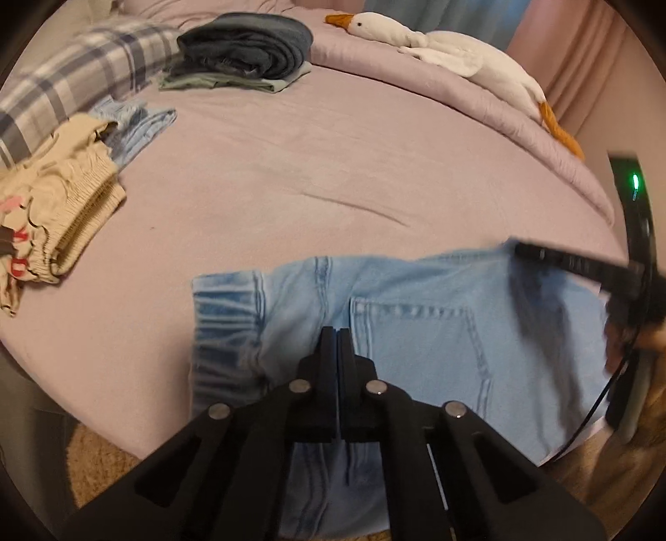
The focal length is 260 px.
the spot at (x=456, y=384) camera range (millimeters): 134
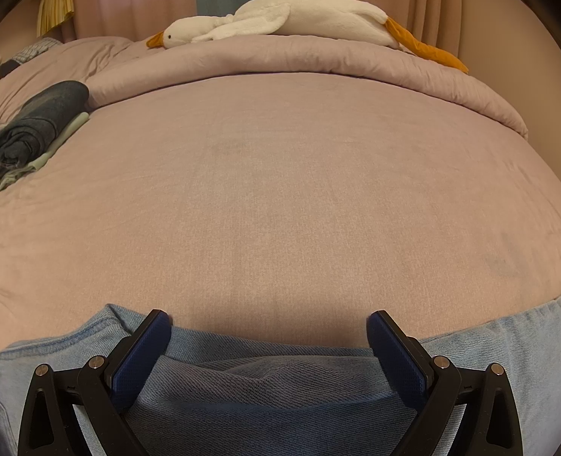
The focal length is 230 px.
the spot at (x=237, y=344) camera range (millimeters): 91
